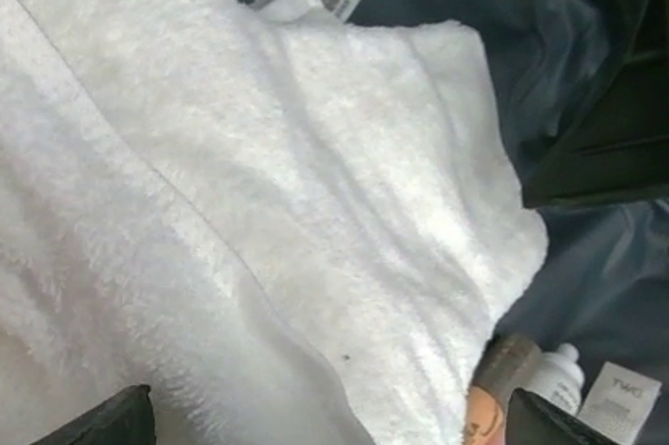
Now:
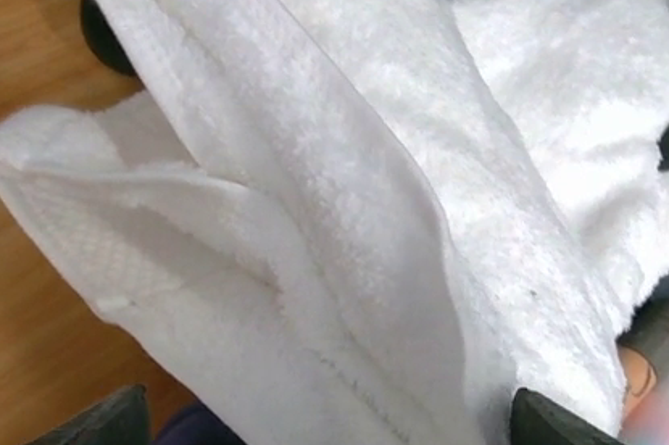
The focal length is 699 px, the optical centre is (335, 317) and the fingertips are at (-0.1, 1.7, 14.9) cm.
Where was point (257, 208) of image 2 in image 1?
[2, 279]
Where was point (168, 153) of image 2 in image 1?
out of view
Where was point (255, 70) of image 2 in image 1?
[10, 111]
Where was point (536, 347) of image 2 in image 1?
[355, 414]
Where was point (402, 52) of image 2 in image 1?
[205, 93]
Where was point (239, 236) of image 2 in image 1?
out of view
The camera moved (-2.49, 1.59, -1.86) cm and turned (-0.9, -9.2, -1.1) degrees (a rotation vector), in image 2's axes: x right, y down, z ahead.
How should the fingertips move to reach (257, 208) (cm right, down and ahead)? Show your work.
In image 1: (2, 279)
Lens distortion: small
With the camera's turn undone = (2, 279) rotated by (0.9, 9.2, 1.1) degrees = (132, 266)
Parallax in x = 132 − 257 = -125 px
Pixels from centre = 132 − 335 = -203 px
Depth = (focal length × move right − pixels from centre × move ahead) / parallax = (699 × (-2.49) − (-203) × (-1.86)) / (-125) = (-1740.51 − 377.58) / (-125) = -2118.09 / (-125) = 16.9 cm
Right of the camera = (x − centre x) × depth / focal length = (257 − 335) × 16.9 / 699 = -1.9 cm
Down from the camera = (y − centre y) × depth / focal length = (208 − 317) × 16.9 / 699 = -2.6 cm
From the fingertips = (right, down, depth) − fingertips = (-1.9, -2.6, 16.9) − (-0.1, 1.7, 14.9) = (-1.8, -4.3, 2.0) cm
Between the fingers? no
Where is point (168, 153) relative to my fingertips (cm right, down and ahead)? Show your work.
In image 1: out of view, so can't triangulate
Estimated depth ≈ 18.9 cm
Right of the camera = (x − centre x) × depth / focal length = (168 − 335) × 18.9 / 699 = -4.5 cm
Down from the camera = (y − centre y) × depth / focal length = (153 − 317) × 18.9 / 699 = -4.4 cm
From the fingertips = (right, down, depth) − fingertips = (-4.5, -4.4, 18.9) − (-0.1, 1.7, 14.9) = (-4.4, -6.1, 4.0) cm
Between the fingers? no
